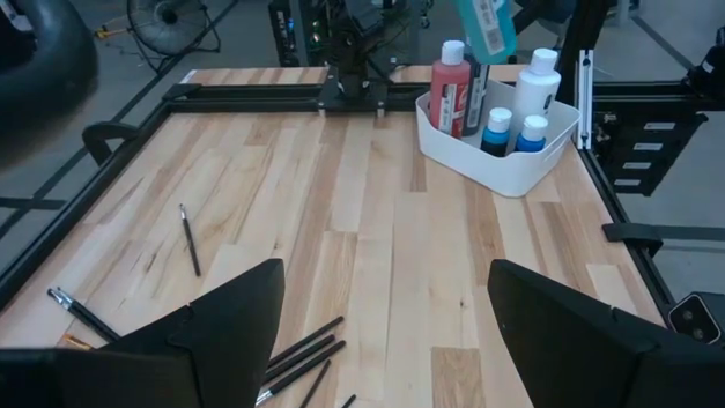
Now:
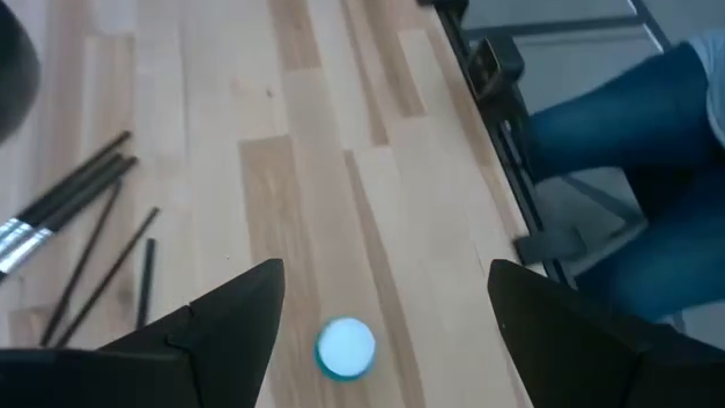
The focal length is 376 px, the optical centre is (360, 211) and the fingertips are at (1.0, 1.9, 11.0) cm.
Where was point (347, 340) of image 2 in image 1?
out of view
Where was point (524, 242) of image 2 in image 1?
out of view
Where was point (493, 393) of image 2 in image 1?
out of view
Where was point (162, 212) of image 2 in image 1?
[359, 400]
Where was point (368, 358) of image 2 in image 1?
out of view
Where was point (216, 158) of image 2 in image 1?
[411, 360]
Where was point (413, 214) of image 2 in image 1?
out of view
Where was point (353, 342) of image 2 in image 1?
out of view
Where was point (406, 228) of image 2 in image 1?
out of view
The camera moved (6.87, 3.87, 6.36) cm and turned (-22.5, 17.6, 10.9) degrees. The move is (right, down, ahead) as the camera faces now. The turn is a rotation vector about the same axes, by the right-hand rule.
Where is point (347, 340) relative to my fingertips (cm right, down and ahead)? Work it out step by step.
Same point in image 1: out of view, so can't triangulate
Depth by eye ~ 18.4 cm
Right of the camera = (x - centre x) * depth / focal length = (347 - 360) * 18.4 / 376 = -0.6 cm
Down from the camera = (y - centre y) * depth / focal length = (340 - 211) * 18.4 / 376 = 6.3 cm
Offset = (right, down, depth) - fingertips = (-0.6, 6.3, 18.4) - (1.0, 1.9, 11.0) = (-1.6, 4.4, 7.4) cm
Between the fingers? no
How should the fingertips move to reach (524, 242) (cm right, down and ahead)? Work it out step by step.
Same point in image 1: out of view, so can't triangulate
Depth by eye ~ 31.2 cm
Right of the camera = (x - centre x) * depth / focal length = (524 - 360) * 31.2 / 376 = 13.6 cm
Down from the camera = (y - centre y) * depth / focal length = (242 - 211) * 31.2 / 376 = 2.6 cm
Offset = (right, down, depth) - fingertips = (13.6, 2.6, 31.2) - (1.0, 1.9, 11.0) = (12.6, 0.7, 20.2) cm
Between the fingers? no
